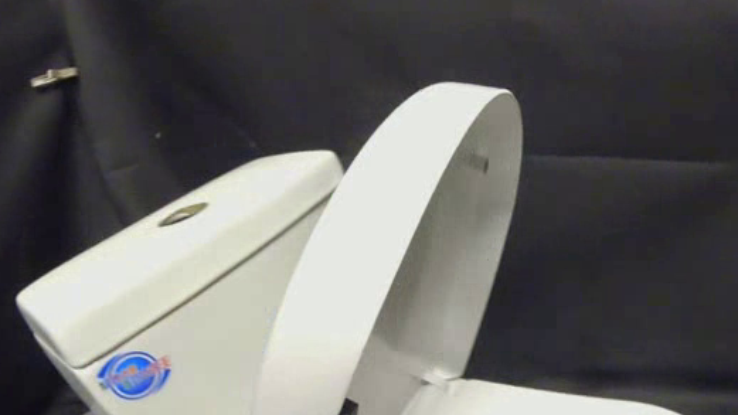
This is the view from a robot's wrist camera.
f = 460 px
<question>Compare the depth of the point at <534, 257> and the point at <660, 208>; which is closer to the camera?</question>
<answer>The point at <660, 208>.</answer>
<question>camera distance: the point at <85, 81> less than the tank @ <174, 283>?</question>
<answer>No.</answer>
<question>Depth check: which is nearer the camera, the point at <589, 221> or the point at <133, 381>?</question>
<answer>The point at <133, 381>.</answer>
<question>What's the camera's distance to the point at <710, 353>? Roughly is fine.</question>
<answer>63 centimetres.</answer>
